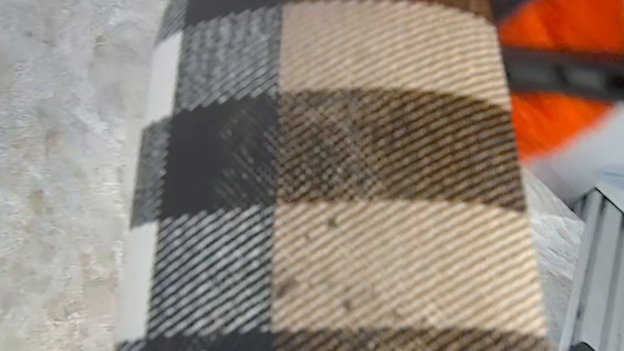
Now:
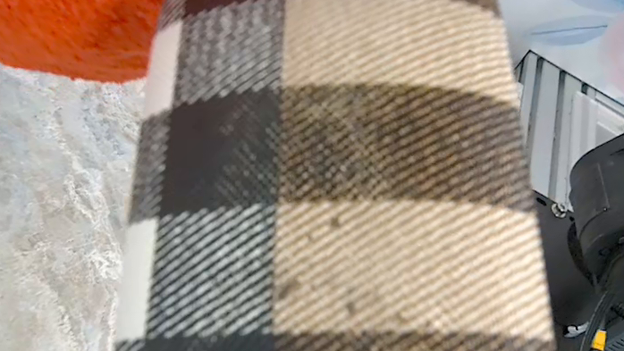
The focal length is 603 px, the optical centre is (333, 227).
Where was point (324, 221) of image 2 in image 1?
moved
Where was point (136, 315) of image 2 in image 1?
on the gripper
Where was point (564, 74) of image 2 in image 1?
out of view
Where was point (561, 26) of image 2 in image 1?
out of view
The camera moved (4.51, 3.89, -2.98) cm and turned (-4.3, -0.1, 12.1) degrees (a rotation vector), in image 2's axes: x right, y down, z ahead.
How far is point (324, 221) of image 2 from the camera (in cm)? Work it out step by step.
Same point in image 1: it moved, so can't triangulate
Estimated depth ≈ 7.7 cm
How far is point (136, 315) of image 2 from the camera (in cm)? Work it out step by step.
Same point in image 1: it moves with the camera, so can't triangulate
Estimated depth ≈ 7.8 cm
